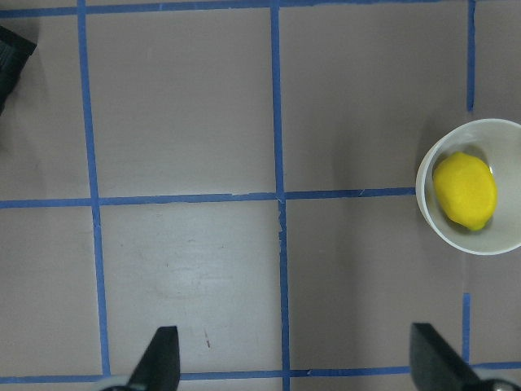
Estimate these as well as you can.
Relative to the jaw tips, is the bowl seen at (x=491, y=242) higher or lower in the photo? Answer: higher
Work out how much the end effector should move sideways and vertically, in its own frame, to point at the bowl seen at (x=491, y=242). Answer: right by 0.251 metres / down by 0.027 metres
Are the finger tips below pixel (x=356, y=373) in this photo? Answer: no
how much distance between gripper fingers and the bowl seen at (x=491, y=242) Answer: 0.376 metres
